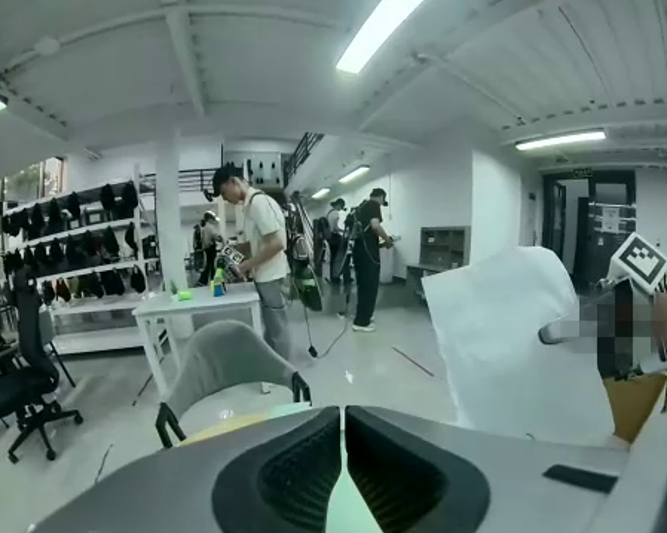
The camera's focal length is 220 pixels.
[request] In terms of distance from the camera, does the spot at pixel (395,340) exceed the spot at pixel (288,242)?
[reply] yep
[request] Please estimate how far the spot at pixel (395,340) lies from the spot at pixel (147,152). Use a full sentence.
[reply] The Euclidean distance from the spot at pixel (395,340) to the spot at pixel (147,152) measures 6.56 metres.
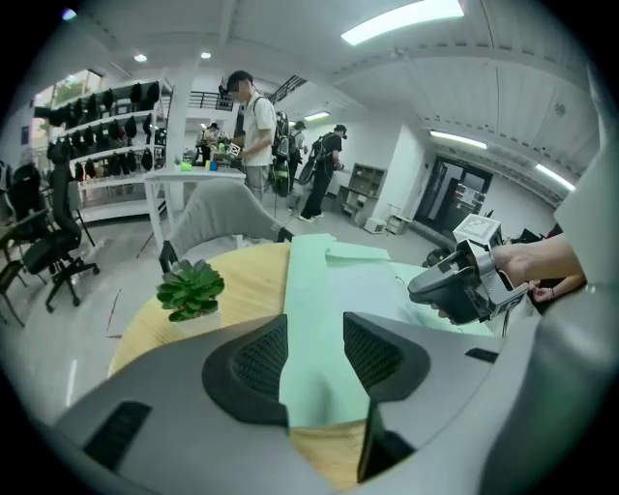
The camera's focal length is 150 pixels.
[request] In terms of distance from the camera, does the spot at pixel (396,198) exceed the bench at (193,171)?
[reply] yep
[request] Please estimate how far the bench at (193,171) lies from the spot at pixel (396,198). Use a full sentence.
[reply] The Euclidean distance from the bench at (193,171) to the spot at pixel (396,198) measures 3.98 metres.
